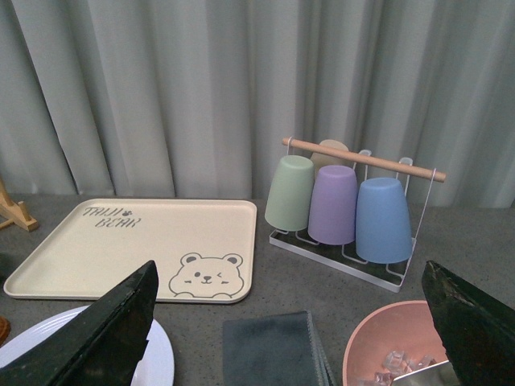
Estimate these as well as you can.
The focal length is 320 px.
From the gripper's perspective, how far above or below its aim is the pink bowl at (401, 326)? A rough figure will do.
22 centimetres down

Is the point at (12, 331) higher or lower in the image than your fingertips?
lower

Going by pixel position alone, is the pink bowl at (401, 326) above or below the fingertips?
below

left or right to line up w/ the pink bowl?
right

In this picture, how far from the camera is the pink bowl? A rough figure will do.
34 centimetres

